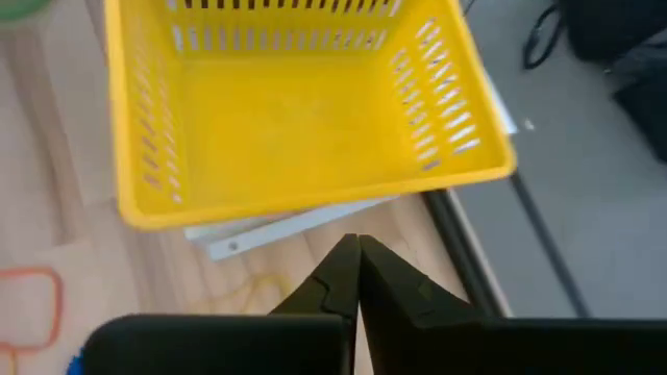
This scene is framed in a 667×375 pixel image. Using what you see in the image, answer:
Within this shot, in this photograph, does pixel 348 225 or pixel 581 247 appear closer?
pixel 348 225

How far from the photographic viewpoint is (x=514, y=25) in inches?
72.08

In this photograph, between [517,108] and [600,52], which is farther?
[600,52]

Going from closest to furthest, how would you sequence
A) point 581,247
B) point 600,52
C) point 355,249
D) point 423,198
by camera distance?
point 355,249
point 423,198
point 581,247
point 600,52

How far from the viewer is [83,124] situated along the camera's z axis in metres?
0.286

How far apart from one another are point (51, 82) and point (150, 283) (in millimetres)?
196

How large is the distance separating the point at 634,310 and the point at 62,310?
2.009m

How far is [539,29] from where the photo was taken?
72.85 inches

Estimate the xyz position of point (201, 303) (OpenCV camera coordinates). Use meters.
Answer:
(-0.103, 0.091, 0.269)

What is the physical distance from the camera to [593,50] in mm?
1873

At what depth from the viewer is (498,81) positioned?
1.672 metres

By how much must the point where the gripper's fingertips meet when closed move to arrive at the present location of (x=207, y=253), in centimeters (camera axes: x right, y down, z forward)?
(-11.3, 3.4, 17.2)

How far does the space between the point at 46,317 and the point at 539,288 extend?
1.595 metres

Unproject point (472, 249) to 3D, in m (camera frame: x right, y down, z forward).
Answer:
(0.138, 0.058, 0.327)

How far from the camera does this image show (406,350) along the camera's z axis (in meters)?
0.058

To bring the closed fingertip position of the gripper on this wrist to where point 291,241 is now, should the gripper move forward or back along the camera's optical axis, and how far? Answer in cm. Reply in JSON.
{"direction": "forward", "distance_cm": 19.3}

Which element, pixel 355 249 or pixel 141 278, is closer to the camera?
pixel 355 249

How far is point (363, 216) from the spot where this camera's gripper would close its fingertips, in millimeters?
219

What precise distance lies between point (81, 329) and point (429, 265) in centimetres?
29.3

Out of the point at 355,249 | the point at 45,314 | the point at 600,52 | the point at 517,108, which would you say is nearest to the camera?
the point at 355,249

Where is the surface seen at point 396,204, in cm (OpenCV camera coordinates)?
(6.6, 1.4, 34.0)

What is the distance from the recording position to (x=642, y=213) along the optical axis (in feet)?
5.459

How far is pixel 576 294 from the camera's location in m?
1.422

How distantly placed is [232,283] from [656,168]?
7.804 feet

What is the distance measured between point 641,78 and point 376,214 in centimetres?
233.0

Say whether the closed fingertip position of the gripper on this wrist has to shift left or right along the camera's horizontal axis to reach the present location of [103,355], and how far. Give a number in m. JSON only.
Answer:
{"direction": "left", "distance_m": 0.034}

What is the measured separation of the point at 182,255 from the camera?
276 mm
